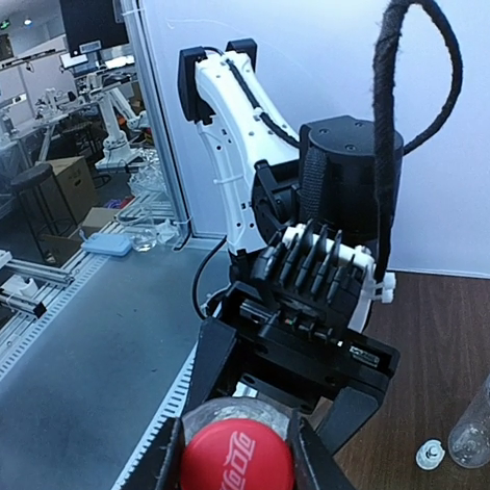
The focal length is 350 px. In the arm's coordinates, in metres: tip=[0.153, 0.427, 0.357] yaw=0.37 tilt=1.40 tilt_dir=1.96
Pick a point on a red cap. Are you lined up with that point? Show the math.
Red cap: at (237, 460)
Going straight down, the gripper lands at: (235, 437)
Offset right in the picture ~ 0.001 m
Offset up in the picture ~ -0.011 m
Picture right, in the arm's axes = (cos(yaw), sin(yaw)) = (cos(0.37), sin(0.37)) = (0.932, 0.362)
Picture up, in the arm's axes = (-sin(yaw), cos(yaw)) = (-0.362, 0.932)
Move = offset right * picture right + offset up * picture up = 0.001 * (0.932, 0.362) + (-0.011) * (-0.362, 0.932) = (0.005, -0.010) m
Goal = tip + move = (0.153, 0.427) + (0.005, -0.010) = (0.158, 0.417) m
Length of the move = sqrt(0.005**2 + (-0.010)**2) = 0.011 m
Lined up (within 0.02 m)? 0.011 < 0.02, so yes
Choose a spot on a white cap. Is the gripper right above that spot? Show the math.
White cap: at (431, 453)
Going straight down, the gripper lands at: (235, 437)
Offset right in the picture ~ 0.197 m
Offset up in the picture ~ 0.089 m (measured in the arm's xy plane; from this camera angle, the point appears below the landing spot)
Picture right, in the arm's axes = (cos(yaw), sin(yaw)) = (cos(0.37), sin(0.37)) = (0.932, 0.362)
Picture up, in the arm's axes = (-sin(yaw), cos(yaw)) = (-0.362, 0.932)
Move = offset right * picture right + offset up * picture up = 0.197 * (0.932, 0.362) + 0.089 * (-0.362, 0.932) = (0.151, 0.154) m
Goal = tip + move = (0.153, 0.427) + (0.151, 0.154) = (0.304, 0.581) m
Length of the move = sqrt(0.151**2 + 0.154**2) = 0.216 m
Lined up (within 0.02 m)? 0.216 >= 0.02, so no
